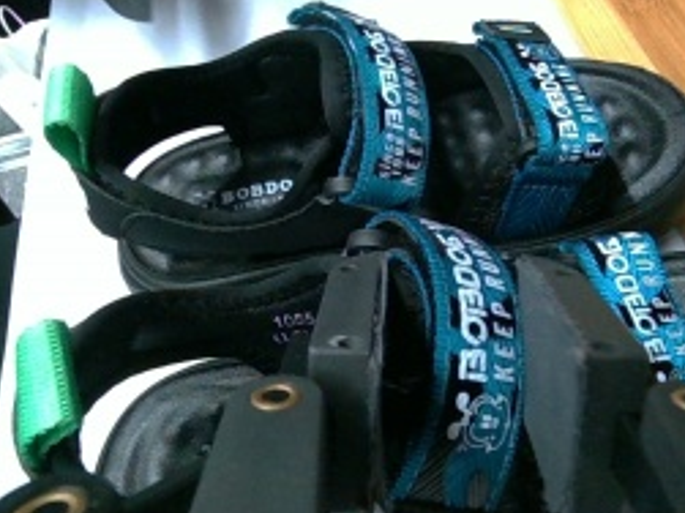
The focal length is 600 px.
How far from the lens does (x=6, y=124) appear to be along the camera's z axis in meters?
1.134

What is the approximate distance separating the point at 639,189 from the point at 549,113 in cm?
4.3

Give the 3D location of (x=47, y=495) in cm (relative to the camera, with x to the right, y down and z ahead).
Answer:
(-2.8, 2.3, 5.9)

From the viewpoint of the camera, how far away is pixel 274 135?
20.4cm

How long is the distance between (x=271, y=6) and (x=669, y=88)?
7.88 inches

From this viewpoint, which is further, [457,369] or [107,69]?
[107,69]

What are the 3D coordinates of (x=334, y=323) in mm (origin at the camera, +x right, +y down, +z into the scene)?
(-1, 9, 79)

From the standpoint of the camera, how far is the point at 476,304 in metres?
0.093

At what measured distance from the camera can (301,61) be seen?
17.6cm

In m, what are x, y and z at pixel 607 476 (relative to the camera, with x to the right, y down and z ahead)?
(0.033, 0.027, 0.071)

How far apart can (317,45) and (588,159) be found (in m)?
0.075

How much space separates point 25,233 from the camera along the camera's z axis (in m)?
0.256

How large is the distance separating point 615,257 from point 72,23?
0.313 metres

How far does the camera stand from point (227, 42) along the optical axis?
294 mm

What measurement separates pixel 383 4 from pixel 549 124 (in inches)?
6.52

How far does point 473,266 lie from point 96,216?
102 mm

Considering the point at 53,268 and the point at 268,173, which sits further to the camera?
the point at 53,268

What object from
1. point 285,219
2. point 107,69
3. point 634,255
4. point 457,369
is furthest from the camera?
point 107,69

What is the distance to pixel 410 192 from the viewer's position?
0.459 feet

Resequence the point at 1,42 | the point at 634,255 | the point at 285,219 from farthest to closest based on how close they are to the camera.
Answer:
1. the point at 1,42
2. the point at 285,219
3. the point at 634,255

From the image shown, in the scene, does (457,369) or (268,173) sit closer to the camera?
(457,369)

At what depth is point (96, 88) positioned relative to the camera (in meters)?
0.297

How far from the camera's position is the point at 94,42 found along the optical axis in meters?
0.315
